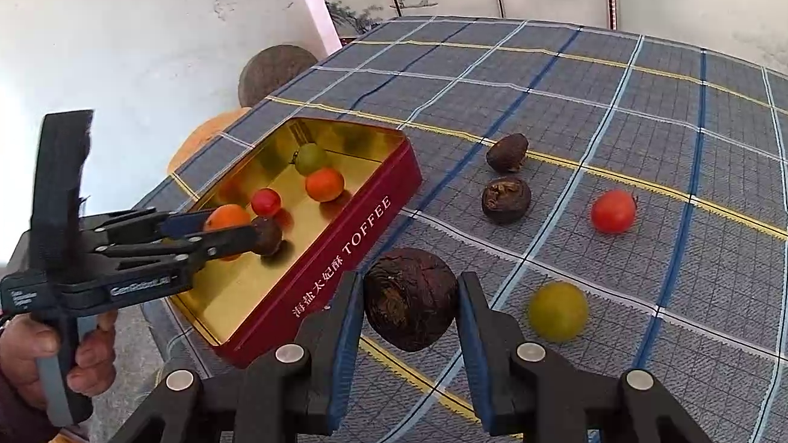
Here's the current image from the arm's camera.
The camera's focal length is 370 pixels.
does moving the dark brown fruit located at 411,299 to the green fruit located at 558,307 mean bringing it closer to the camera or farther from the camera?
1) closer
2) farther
2)
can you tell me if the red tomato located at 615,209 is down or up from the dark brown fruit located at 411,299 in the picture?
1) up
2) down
1)
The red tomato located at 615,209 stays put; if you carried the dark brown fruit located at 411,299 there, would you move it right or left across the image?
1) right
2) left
1)
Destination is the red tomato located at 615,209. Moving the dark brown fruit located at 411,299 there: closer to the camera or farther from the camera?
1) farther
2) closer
1)
